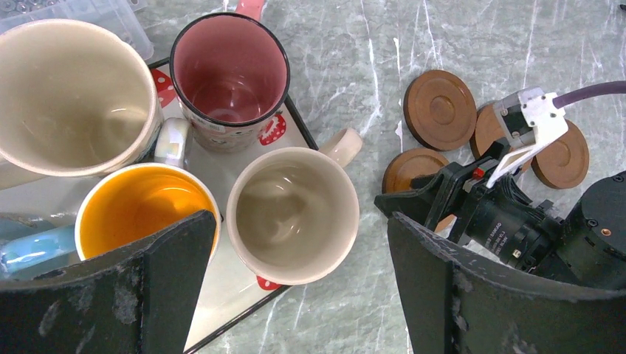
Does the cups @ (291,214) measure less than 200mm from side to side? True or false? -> True.
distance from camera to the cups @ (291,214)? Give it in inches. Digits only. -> 13.4
